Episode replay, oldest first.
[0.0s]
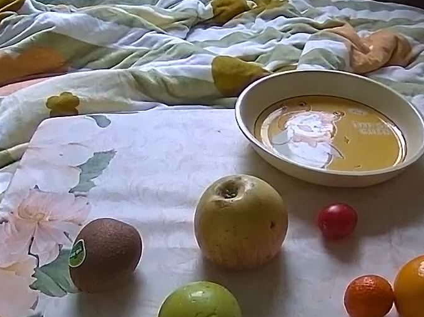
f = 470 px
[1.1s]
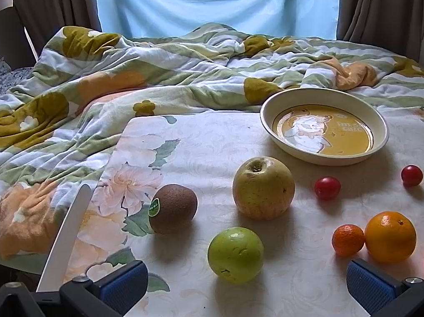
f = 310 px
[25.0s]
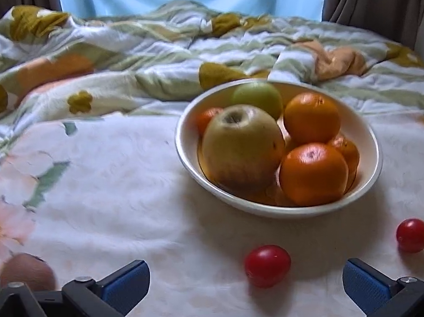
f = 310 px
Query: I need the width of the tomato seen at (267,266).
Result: ~33mm
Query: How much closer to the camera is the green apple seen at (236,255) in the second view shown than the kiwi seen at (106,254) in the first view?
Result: 53mm
